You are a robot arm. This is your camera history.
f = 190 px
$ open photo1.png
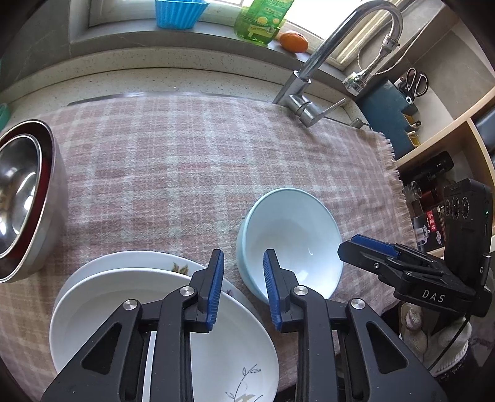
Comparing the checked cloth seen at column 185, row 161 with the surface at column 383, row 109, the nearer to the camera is the checked cloth seen at column 185, row 161.
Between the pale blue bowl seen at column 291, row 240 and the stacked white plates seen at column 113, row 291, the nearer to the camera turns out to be the stacked white plates.
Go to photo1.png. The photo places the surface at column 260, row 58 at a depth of 33.7 cm.
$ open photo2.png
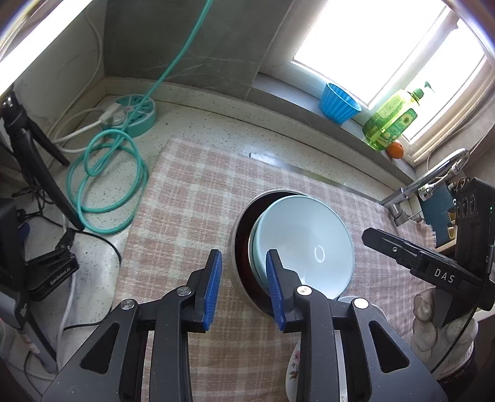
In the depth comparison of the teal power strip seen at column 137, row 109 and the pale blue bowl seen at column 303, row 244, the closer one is the pale blue bowl.
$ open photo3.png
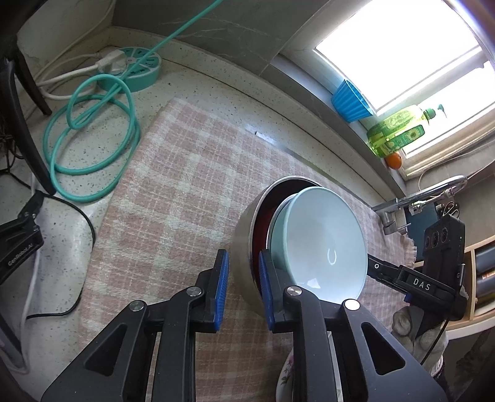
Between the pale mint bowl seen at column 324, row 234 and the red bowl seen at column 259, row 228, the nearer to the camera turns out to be the red bowl.
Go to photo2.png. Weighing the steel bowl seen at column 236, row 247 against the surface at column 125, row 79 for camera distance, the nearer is the steel bowl seen at column 236, row 247.
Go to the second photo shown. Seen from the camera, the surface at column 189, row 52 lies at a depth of 27.1 cm.
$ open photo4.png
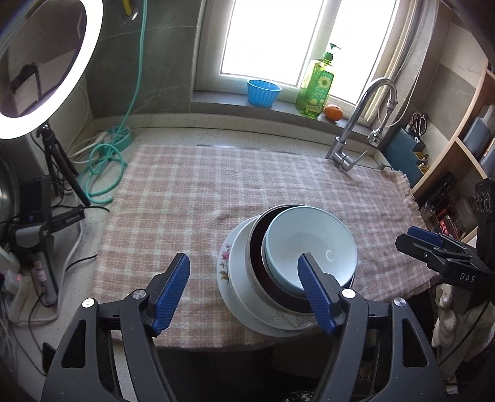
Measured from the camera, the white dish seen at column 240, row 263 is 24.2 cm away.
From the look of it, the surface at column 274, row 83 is 54.8 cm from the camera.
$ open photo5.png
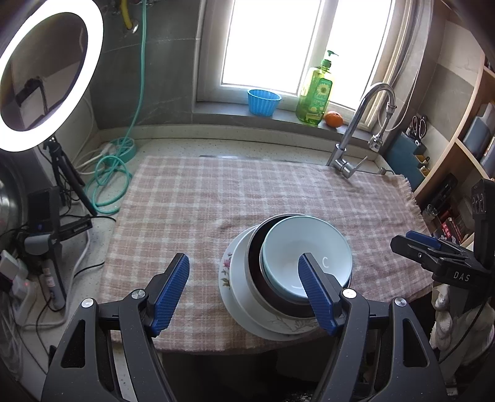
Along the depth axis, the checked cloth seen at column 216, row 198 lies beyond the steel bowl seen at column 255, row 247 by 16.8 cm.
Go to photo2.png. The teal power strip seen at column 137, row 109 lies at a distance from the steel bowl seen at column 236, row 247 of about 27.9 cm.
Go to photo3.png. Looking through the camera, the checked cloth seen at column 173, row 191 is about 18.2 cm away.
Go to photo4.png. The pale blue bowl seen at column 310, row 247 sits 20.9 cm from the camera.
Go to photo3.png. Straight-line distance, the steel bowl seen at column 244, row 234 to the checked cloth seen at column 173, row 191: 9.5 cm.
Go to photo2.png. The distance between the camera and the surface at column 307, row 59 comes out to 38.0 cm.
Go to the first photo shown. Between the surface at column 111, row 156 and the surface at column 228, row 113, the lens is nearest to the surface at column 111, row 156.
